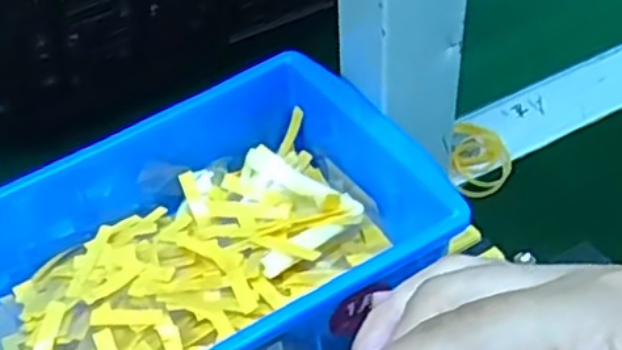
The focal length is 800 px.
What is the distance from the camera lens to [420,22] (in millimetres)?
330

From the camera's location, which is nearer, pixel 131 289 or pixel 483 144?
pixel 131 289

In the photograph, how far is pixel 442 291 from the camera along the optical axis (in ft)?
0.65

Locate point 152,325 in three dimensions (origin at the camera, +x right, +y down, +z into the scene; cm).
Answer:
(-6.6, 6.3, 32.6)

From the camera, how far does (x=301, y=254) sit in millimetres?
339

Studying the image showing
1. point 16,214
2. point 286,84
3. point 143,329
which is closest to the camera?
point 143,329

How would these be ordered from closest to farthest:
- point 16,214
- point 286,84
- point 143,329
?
point 143,329
point 16,214
point 286,84

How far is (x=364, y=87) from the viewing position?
1.186 feet

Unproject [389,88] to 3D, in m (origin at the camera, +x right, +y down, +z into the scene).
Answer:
(0.033, -0.036, 0.344)

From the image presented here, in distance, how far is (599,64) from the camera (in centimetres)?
48.4

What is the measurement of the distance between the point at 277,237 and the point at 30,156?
0.702 feet

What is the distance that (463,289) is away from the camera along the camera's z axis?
0.645 ft

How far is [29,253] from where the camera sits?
14.62 inches

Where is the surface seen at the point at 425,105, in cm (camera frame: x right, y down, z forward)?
(5.1, -3.0, 35.8)

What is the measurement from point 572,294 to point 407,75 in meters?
0.18

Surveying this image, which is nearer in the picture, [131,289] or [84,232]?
[131,289]

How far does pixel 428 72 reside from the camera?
0.35 m

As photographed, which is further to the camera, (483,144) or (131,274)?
(483,144)

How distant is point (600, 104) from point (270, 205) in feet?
0.67

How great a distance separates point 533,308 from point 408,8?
0.18 metres

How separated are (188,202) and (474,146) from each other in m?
0.15

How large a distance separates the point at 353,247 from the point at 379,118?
0.197 feet

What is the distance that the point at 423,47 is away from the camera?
1.116 ft
